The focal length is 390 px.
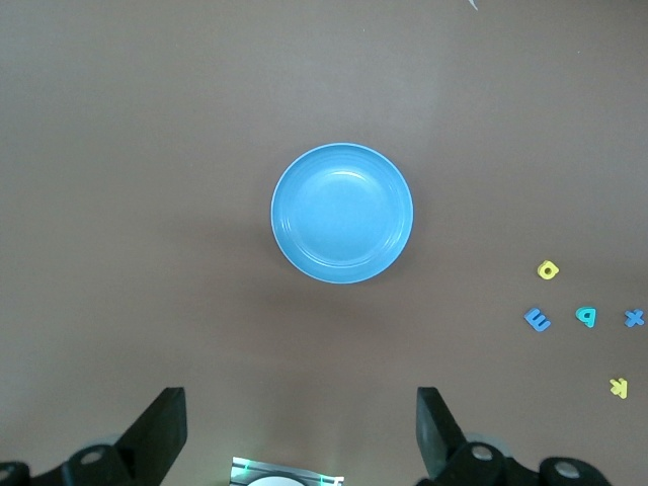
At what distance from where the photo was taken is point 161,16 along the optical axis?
0.512 m

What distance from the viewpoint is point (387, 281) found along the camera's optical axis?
0.592m

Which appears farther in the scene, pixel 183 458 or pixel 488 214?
pixel 183 458

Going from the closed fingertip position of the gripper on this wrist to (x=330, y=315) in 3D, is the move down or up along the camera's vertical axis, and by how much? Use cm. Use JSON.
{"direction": "down", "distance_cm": 4.2}

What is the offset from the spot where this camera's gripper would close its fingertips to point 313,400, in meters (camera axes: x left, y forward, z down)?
(0.012, 0.477, 0.188)

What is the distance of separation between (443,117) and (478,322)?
31.0cm

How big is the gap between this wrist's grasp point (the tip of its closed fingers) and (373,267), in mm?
409

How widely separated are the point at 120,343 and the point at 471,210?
22.81 inches

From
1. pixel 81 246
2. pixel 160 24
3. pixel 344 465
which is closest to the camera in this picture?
pixel 160 24

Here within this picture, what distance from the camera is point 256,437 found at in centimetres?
66.0

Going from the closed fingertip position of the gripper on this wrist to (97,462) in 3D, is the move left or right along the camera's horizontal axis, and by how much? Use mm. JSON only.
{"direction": "left", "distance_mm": 49}

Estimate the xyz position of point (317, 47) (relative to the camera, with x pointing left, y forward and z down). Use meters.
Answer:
(0.013, 0.517, -0.266)

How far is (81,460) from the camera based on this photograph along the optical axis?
3.99 inches

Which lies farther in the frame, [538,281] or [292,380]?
[292,380]

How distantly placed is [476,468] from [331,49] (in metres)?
0.528

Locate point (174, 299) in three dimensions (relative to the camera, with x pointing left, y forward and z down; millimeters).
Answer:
(235, 604, 80)

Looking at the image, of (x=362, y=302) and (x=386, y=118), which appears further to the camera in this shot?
(x=362, y=302)

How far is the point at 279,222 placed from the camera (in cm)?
55.2

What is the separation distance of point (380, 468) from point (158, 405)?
2.121ft

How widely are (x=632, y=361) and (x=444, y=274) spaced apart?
0.339 metres

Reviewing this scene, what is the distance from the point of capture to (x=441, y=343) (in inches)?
24.18

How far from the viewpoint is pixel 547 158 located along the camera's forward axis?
546 millimetres

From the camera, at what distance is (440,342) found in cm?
61.4

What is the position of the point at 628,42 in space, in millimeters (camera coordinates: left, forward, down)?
(-393, 510, -268)

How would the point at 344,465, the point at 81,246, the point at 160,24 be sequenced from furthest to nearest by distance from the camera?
the point at 344,465, the point at 81,246, the point at 160,24

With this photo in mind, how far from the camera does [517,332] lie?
23.92 inches

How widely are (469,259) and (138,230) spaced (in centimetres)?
49.3
